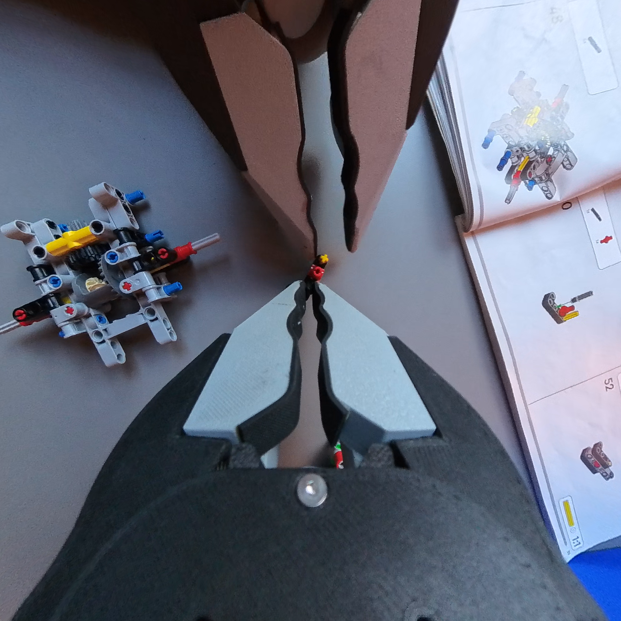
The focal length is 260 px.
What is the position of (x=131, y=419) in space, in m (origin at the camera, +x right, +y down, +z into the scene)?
(-0.115, 0.070, 0.168)

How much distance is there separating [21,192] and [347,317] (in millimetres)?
199

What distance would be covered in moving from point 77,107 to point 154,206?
0.214ft

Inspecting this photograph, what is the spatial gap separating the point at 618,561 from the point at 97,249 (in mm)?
411

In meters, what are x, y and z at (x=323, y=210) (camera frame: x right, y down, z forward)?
(0.008, -0.063, 0.163)

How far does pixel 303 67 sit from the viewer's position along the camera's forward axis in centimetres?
15.4

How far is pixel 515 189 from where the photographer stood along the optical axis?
6.08 inches

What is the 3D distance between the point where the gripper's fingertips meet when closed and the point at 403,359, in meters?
0.080

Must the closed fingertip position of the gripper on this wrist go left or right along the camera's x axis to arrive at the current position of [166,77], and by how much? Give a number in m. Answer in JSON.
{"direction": "left", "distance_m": 0.082}

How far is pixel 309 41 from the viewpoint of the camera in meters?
0.111

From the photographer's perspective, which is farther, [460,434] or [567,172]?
[567,172]

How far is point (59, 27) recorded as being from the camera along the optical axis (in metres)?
0.142

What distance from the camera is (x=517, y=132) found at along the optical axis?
0.495 feet

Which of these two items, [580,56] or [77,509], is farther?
[77,509]

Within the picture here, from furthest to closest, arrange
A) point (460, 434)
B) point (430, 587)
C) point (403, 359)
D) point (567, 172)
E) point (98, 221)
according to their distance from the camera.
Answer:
1. point (567, 172)
2. point (98, 221)
3. point (403, 359)
4. point (460, 434)
5. point (430, 587)

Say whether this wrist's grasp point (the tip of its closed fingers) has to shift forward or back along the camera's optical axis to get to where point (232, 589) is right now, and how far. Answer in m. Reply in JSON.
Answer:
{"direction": "back", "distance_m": 0.114}

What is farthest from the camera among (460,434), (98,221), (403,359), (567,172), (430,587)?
(567,172)

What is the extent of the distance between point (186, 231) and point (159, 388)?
101 millimetres

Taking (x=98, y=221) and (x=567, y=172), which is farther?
(x=567, y=172)

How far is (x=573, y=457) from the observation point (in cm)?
19.0

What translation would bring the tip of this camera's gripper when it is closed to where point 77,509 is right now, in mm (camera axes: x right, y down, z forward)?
(-153, 145, 18)

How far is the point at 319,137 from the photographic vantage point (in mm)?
159

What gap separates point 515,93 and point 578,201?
79mm

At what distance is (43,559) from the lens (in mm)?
173

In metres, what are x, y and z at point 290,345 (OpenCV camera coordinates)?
(-0.007, 0.012, 0.090)

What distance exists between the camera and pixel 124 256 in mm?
134

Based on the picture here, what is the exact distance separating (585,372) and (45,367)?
0.357 m
